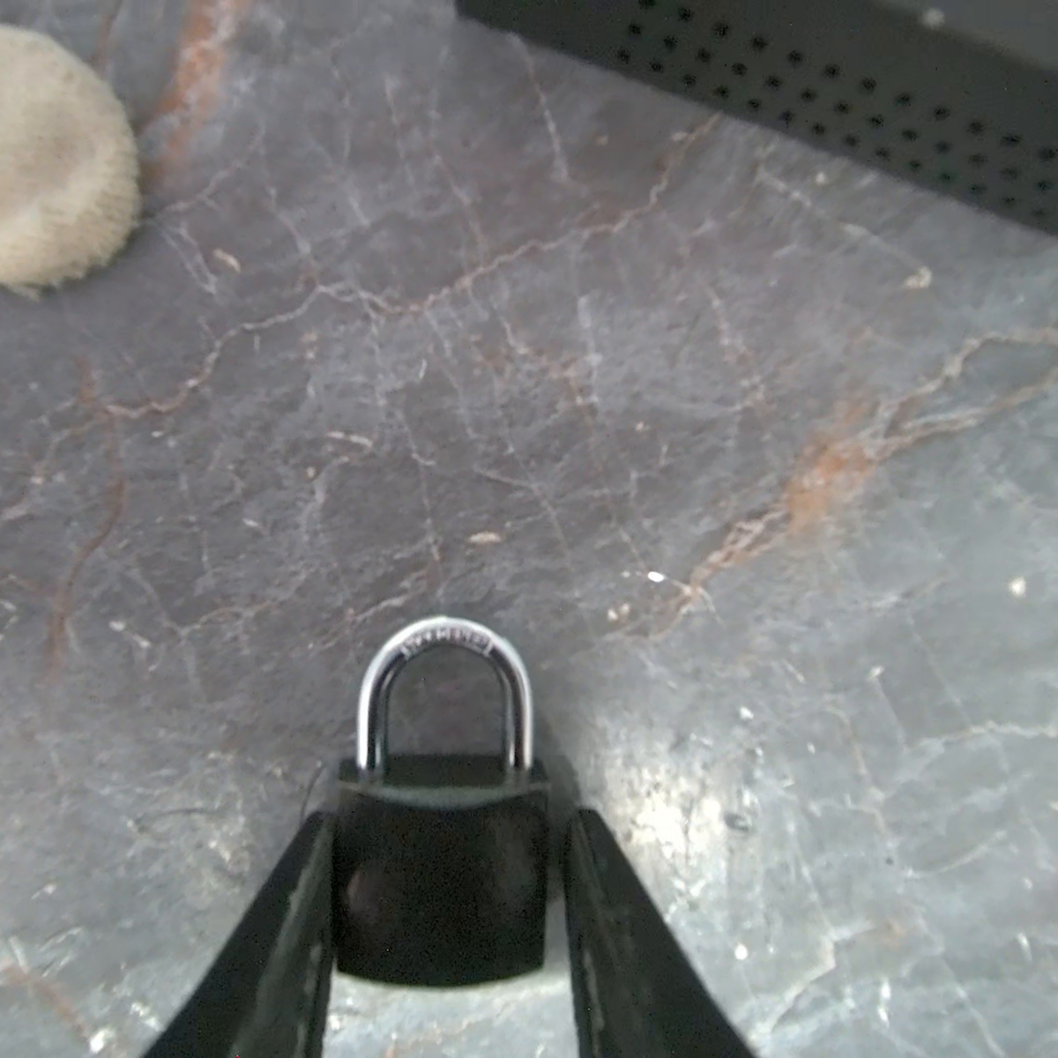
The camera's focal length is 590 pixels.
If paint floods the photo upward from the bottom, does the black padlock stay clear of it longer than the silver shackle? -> no
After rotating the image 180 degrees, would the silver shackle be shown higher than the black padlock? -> no
